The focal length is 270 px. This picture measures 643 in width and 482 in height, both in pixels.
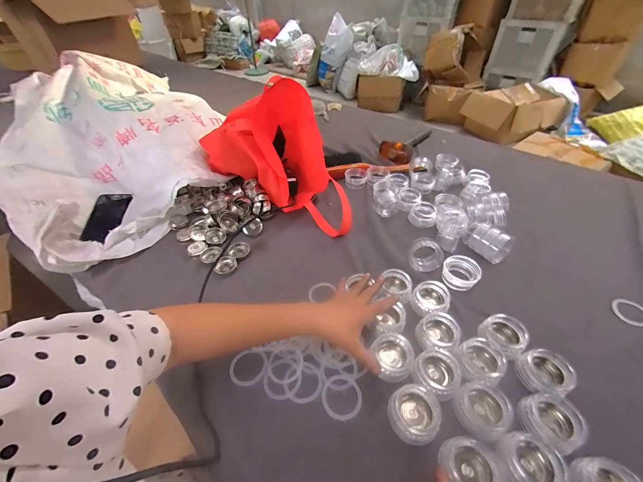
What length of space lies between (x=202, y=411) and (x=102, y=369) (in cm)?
17.8

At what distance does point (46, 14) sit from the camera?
1.354 meters

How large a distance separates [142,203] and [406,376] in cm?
65.5

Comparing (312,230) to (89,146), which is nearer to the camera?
(312,230)

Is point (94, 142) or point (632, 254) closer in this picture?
point (632, 254)

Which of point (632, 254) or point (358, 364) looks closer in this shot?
point (358, 364)

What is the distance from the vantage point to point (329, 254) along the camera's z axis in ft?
1.932

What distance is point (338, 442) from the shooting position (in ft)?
1.127

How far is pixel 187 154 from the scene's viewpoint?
26.79 inches

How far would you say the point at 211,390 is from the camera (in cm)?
38.2

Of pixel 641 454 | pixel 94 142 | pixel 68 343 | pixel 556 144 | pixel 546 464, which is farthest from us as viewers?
pixel 556 144

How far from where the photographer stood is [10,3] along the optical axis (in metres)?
1.345

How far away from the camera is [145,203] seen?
0.632 meters

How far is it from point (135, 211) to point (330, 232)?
0.450 meters

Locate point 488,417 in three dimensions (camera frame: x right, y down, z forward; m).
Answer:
(0.216, 0.229, 0.352)

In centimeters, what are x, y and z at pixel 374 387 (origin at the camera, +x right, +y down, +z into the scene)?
(7.8, 21.6, 40.0)

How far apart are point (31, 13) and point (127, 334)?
2.017m

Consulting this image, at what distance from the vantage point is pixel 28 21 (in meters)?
1.390

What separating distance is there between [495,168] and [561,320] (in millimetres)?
610

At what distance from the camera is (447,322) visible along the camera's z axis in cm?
44.5

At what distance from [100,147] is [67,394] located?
0.804m

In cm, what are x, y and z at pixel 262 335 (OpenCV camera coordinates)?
(-7.9, 12.7, 36.5)

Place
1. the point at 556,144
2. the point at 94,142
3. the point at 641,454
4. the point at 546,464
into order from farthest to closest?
the point at 556,144 → the point at 94,142 → the point at 641,454 → the point at 546,464
